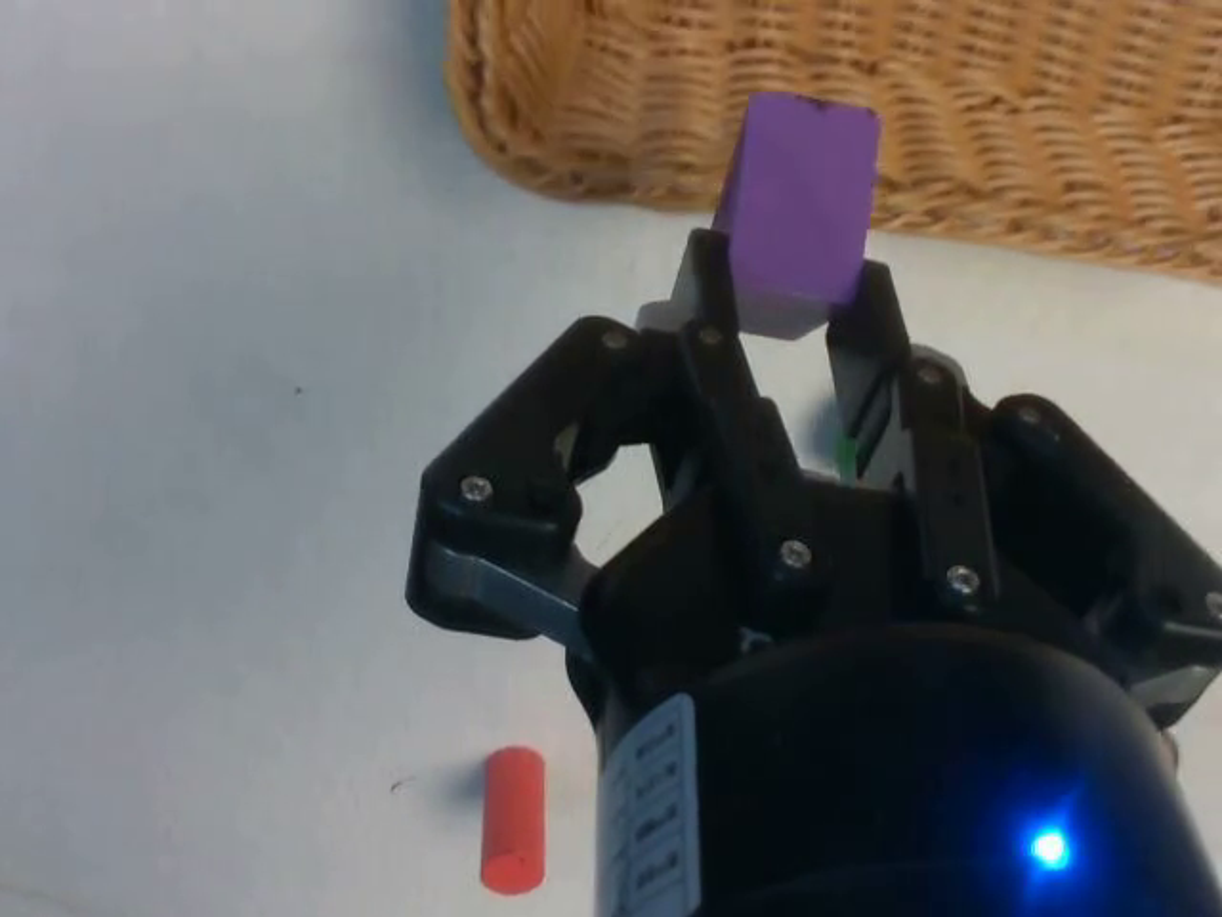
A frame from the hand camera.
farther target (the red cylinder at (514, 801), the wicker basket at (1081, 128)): The red cylinder.
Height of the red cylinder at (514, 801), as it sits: 7 cm.
